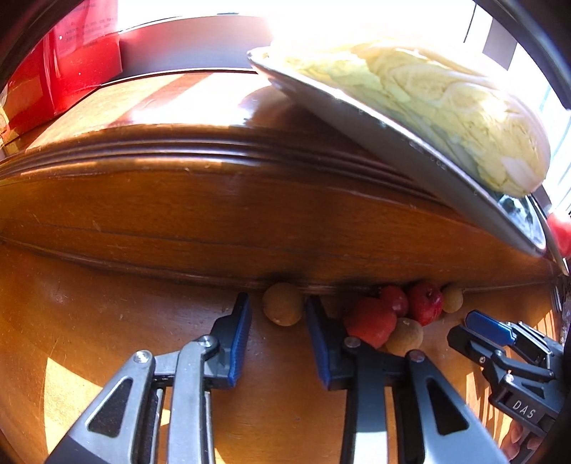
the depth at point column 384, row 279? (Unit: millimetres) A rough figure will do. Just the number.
129
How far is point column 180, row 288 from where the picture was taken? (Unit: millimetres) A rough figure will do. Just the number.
127
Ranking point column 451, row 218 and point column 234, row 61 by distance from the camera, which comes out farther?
point column 234, row 61
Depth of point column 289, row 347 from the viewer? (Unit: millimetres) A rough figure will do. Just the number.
119
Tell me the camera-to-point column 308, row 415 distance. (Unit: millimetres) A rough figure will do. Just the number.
96
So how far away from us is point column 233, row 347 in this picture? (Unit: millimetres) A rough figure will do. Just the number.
77
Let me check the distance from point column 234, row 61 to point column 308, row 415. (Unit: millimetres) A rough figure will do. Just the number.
248
